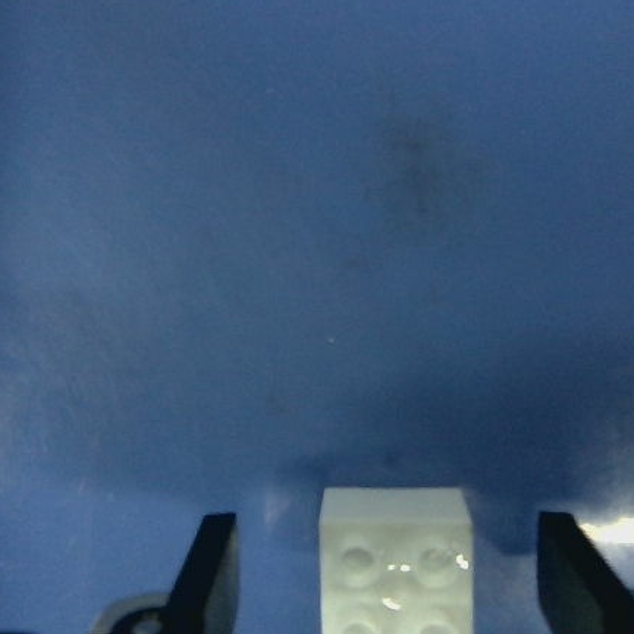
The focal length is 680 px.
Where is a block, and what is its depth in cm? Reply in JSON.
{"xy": [396, 546], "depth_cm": 14.4}
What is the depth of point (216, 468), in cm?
16.7
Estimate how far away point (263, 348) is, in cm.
16.4
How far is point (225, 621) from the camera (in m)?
0.137
